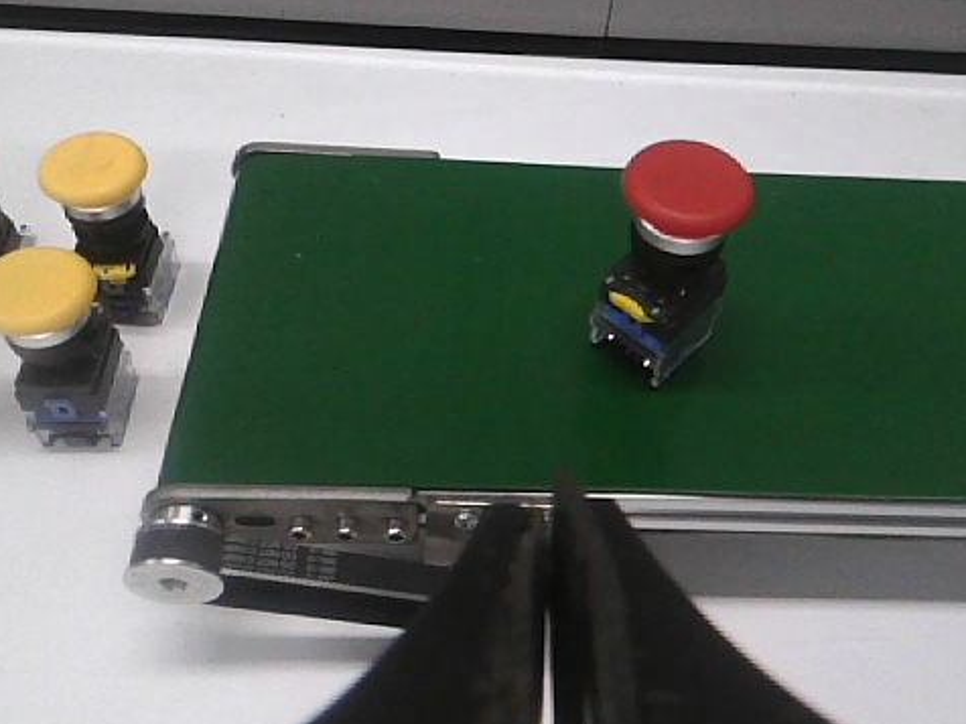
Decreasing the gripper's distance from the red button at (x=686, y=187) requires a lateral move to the right.
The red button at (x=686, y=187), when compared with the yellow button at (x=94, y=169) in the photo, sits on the right.
